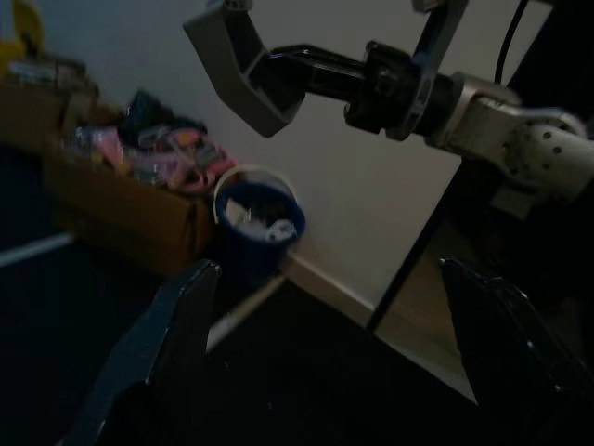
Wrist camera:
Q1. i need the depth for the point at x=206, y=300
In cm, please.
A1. 9.8

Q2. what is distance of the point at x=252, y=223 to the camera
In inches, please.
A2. 42.3

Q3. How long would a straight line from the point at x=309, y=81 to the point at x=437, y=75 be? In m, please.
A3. 0.089

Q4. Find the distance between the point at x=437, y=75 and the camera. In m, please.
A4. 0.257

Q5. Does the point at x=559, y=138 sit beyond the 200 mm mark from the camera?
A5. yes

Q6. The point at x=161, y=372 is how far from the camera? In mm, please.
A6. 67

